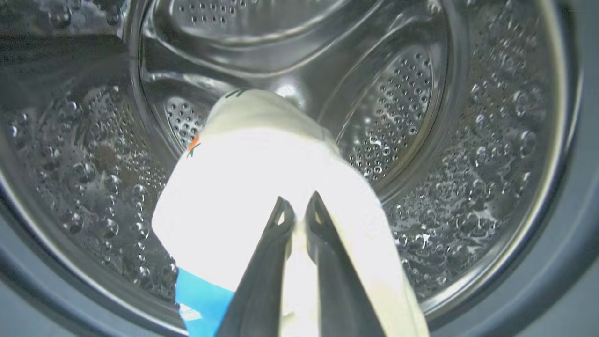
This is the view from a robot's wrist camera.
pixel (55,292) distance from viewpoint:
16.9 centimetres
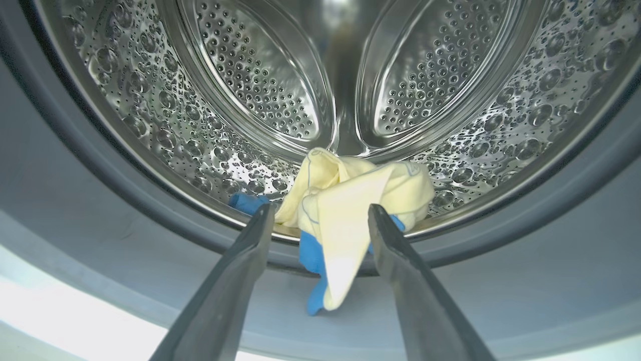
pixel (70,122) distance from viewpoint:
16.6 centimetres
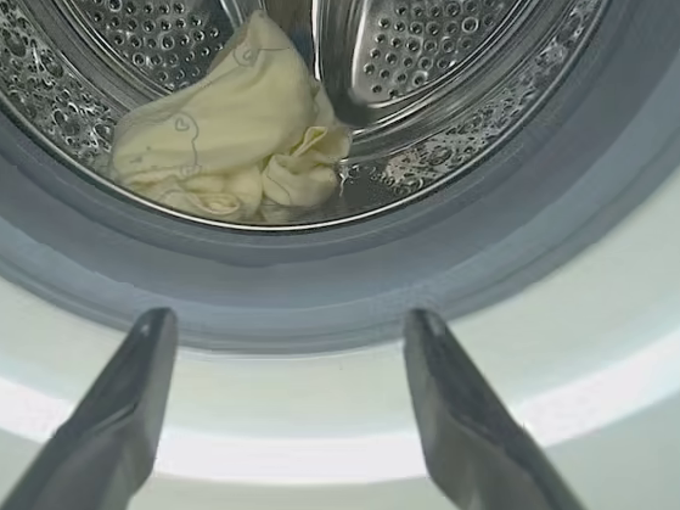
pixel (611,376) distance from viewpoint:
28.2 centimetres
